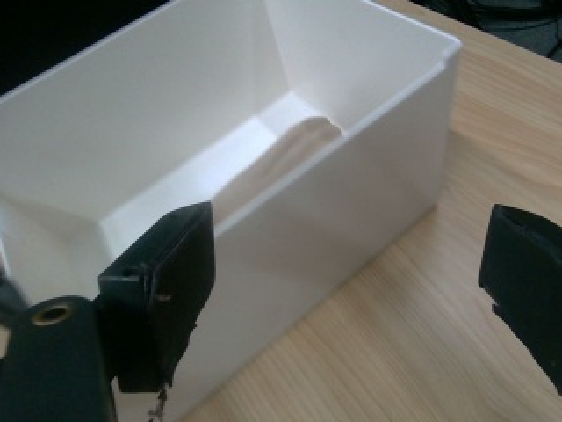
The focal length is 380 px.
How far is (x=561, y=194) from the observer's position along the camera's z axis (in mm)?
282

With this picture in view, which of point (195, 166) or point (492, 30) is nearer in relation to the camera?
point (195, 166)

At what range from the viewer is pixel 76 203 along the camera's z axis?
1.183 ft

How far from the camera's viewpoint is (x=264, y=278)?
8.50 inches

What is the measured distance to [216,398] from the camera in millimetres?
269

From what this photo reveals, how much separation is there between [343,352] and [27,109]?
0.289 m

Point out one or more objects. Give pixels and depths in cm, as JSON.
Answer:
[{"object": "box", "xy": [339, 215], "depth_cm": 22.2}]

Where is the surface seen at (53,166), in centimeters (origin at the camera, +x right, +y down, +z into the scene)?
(-18.7, -3.7, 32.9)

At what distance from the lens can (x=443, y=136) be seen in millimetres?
235

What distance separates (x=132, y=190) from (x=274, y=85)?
0.589 ft

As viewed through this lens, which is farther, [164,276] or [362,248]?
[362,248]

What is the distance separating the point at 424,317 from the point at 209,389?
0.157 meters

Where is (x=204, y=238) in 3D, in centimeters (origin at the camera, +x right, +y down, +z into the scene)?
(-1.8, 0.6, 9.1)

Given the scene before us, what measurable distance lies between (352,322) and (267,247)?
0.371 feet

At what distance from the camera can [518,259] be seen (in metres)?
0.080

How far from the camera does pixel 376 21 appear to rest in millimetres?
232

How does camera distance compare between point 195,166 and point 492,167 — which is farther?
point 195,166

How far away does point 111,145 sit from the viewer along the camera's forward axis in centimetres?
34.6
